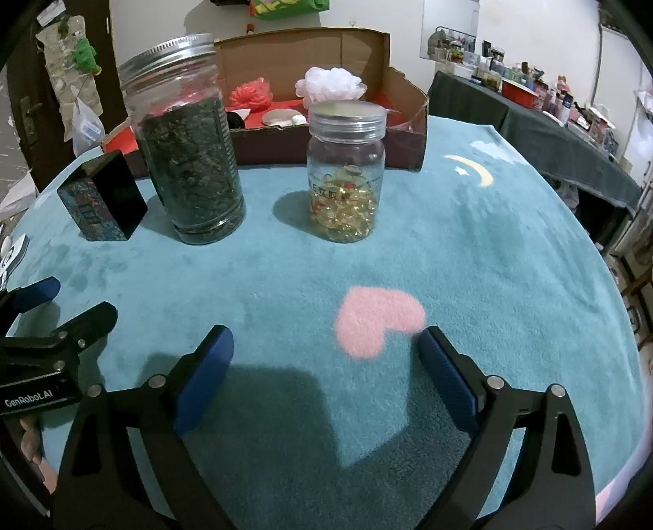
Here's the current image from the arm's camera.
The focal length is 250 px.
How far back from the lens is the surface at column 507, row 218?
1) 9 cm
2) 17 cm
2) 17 cm
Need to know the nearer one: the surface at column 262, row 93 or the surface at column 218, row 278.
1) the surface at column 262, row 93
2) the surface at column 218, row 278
2) the surface at column 218, row 278
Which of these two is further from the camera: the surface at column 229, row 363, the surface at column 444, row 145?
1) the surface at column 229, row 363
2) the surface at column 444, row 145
2) the surface at column 444, row 145
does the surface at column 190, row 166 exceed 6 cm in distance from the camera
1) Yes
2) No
1) Yes
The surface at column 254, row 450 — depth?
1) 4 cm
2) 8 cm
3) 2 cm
2) 8 cm
